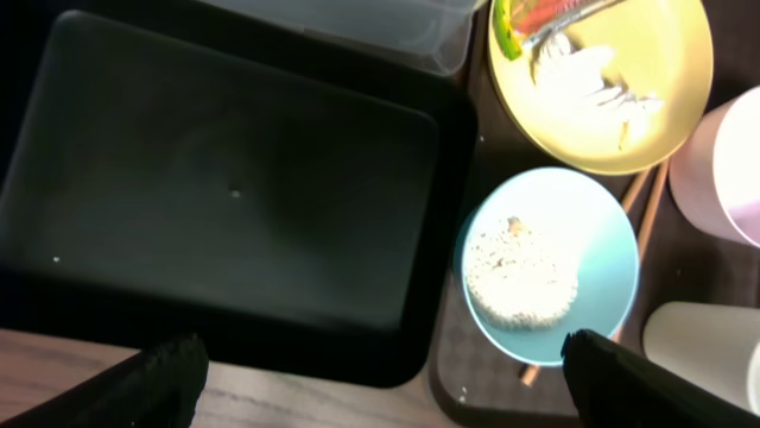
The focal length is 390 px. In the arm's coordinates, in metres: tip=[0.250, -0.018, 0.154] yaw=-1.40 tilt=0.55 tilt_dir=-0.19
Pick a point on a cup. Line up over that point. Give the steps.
Cup: at (721, 131)
Spot straight below the gripper: (328, 277)
Offset right in the image: about 0.262 m
Offset up in the image: about 0.103 m
Image right, in the arm's axes = (cos(yaw), sin(yaw)) = (cos(-1.40), sin(-1.40)) = (0.170, -0.985)
Image up, in the arm's axes = (-sin(yaw), cos(yaw)) = (0.985, 0.170)
Move = offset right * image right + offset up * image up = 0.262 * (0.170, -0.985) + 0.103 * (0.985, 0.170) = (0.146, -0.241) m
New position = tip + move = (0.250, -0.018) + (0.146, -0.241) = (0.396, -0.259) m
Distance to move = sqrt(0.146^2 + (-0.241)^2) = 0.282 m
Already lined up (within 0.02 m)? 0.282 >= 0.02, so no
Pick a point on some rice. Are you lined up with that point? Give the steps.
Rice: at (520, 278)
Spot straight below the gripper: (328, 277)
Offset right in the image: about 0.137 m
Offset up in the image: about -0.001 m
Image right, in the arm's axes = (cos(yaw), sin(yaw)) = (cos(-1.40), sin(-1.40)) = (0.170, -0.985)
Image up, in the arm's axes = (-sin(yaw), cos(yaw)) = (0.985, 0.170)
Move = offset right * image right + offset up * image up = 0.137 * (0.170, -0.985) + (-0.001) * (0.985, 0.170) = (0.022, -0.135) m
New position = tip + move = (0.250, -0.018) + (0.022, -0.135) = (0.272, -0.153) m
Distance to move = sqrt(0.022^2 + (-0.135)^2) = 0.137 m
Lined up (within 0.02 m)? 0.137 >= 0.02, so no
